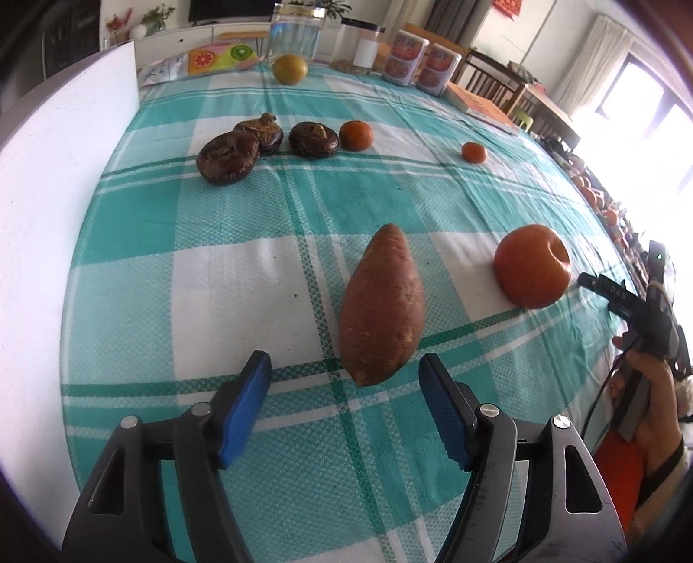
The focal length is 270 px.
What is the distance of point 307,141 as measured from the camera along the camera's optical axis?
0.19m

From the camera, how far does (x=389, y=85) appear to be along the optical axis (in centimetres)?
39.1

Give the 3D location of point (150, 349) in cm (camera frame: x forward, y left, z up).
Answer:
(10.5, 9.6, -3.1)

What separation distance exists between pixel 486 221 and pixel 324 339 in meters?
0.20

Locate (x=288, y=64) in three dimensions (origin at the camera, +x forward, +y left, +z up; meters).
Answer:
(0.259, 0.072, 0.295)

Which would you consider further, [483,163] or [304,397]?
[483,163]

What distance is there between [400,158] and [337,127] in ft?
0.24

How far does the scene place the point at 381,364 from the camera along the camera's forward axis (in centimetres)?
10.3

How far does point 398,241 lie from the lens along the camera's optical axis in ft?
0.42

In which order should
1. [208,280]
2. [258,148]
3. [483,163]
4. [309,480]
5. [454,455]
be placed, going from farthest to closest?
[483,163] > [258,148] > [208,280] > [309,480] > [454,455]

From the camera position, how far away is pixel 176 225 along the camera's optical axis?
0.14m

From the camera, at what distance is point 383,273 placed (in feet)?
0.38

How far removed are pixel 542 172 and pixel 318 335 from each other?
0.58m

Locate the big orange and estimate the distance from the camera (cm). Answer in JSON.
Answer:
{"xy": [532, 265], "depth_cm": 15.5}

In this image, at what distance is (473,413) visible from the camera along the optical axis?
71 mm

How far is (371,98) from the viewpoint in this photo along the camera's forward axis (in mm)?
319

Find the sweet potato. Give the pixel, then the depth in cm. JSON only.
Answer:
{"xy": [381, 305], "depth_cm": 10.7}

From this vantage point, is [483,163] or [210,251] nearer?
[210,251]

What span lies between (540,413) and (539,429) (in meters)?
0.12
